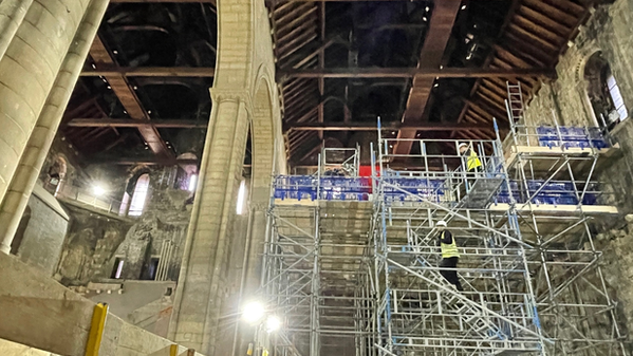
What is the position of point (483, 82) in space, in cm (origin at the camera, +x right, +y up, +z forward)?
(562, 319, 1580)

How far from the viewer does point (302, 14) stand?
14.5m

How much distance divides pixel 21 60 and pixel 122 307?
1581 centimetres

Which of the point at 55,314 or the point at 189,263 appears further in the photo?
the point at 189,263

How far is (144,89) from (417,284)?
42.6ft

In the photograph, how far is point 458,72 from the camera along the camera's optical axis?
45.1ft

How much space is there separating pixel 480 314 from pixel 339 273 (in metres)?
5.41

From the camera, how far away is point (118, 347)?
89.3 inches

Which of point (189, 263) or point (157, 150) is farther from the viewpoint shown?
point (157, 150)

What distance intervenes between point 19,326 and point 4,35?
2.58 meters

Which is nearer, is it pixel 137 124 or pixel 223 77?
pixel 223 77

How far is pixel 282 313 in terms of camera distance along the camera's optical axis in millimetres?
10523

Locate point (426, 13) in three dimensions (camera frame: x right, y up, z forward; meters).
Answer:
(3.48, 5.23, 14.93)

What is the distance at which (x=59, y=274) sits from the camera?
62.1 feet

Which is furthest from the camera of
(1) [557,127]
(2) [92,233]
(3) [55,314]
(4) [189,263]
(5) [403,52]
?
(2) [92,233]

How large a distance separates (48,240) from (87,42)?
49.8ft

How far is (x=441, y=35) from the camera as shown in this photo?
43.2ft

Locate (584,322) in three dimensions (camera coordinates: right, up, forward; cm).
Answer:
(619, -335, 1065)

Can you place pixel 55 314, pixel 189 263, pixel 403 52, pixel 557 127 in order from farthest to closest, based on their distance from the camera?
pixel 403 52 > pixel 557 127 > pixel 189 263 > pixel 55 314

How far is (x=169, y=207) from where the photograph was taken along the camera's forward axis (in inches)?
834

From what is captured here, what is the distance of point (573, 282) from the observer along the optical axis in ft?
36.5

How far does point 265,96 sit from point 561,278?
9.43 metres

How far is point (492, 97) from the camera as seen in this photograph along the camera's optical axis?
15.8m
